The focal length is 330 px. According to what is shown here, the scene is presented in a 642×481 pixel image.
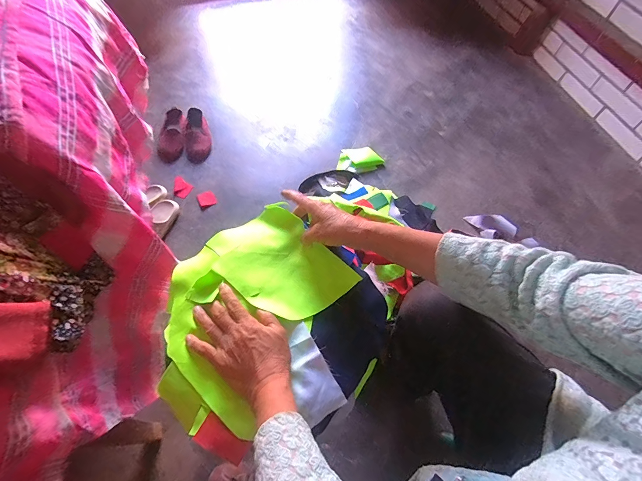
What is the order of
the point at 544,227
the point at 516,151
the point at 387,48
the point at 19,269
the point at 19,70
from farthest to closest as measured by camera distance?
the point at 387,48
the point at 516,151
the point at 544,227
the point at 19,70
the point at 19,269

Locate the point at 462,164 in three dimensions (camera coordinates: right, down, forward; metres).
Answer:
(0.554, -0.299, 1.290)

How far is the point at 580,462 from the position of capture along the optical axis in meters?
0.262

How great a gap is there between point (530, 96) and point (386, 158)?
0.915 meters

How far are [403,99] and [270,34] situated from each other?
1.070 m

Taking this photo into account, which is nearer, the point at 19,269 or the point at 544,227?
the point at 19,269

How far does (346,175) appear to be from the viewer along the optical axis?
3.895 ft

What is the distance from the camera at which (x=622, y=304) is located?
0.262 metres

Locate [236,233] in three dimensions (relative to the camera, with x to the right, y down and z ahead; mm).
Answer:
(-140, -12, 546)

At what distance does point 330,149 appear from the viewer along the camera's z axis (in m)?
1.325

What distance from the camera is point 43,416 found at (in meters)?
0.417

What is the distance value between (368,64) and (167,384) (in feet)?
5.606

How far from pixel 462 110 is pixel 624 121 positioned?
63.6 centimetres

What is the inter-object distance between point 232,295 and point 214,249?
10.4 centimetres

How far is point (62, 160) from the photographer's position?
0.499m

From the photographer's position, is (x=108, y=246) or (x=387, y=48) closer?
(x=108, y=246)

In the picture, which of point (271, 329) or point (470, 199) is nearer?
point (271, 329)

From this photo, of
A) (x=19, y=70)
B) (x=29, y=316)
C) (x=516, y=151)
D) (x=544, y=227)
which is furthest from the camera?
(x=516, y=151)

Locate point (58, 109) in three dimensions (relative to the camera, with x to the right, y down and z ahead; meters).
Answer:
(-0.413, -0.206, 0.519)

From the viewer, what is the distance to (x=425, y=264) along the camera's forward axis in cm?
43.2

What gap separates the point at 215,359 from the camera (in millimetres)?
419

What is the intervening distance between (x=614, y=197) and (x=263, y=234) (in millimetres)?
1368

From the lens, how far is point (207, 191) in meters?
1.152
